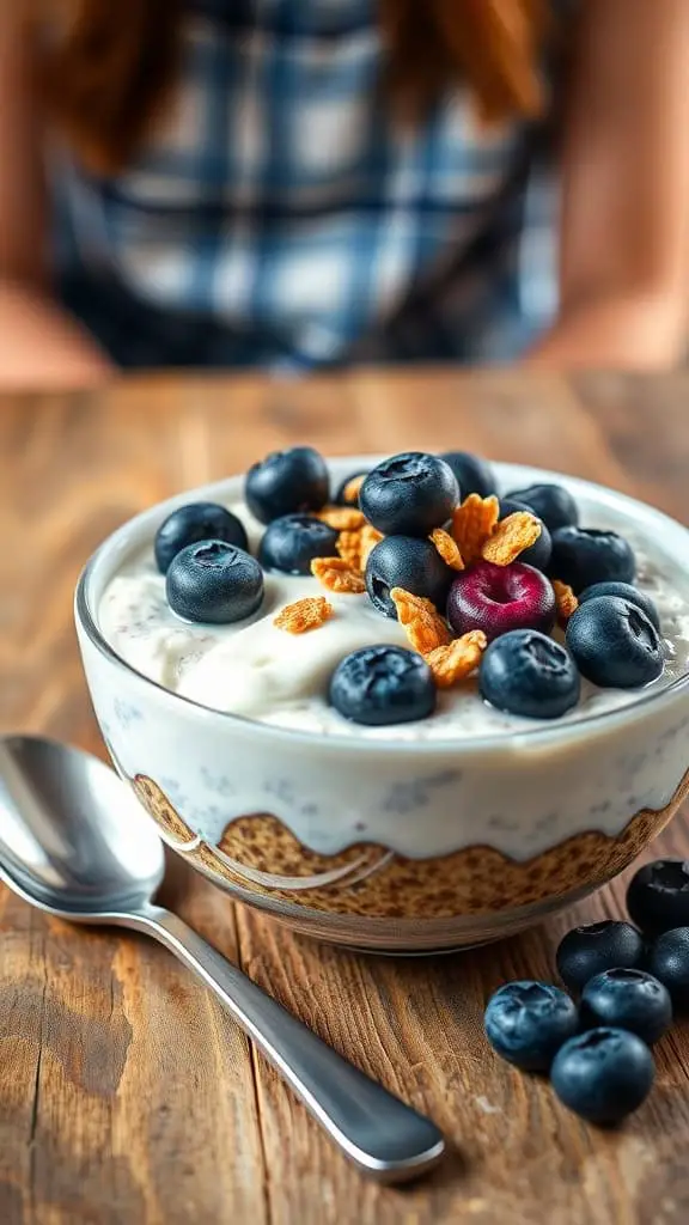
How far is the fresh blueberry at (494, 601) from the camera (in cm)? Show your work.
Edge pixels: (447, 601), (554, 601)
Physical size ≈ 2.0 cm
Apparent size = 554 - 447 = 107 px
Focal length ≈ 2630 px
Depth = focal length * physical size / apparent size = 2630 * 2.0 / 107 = 49.2 cm
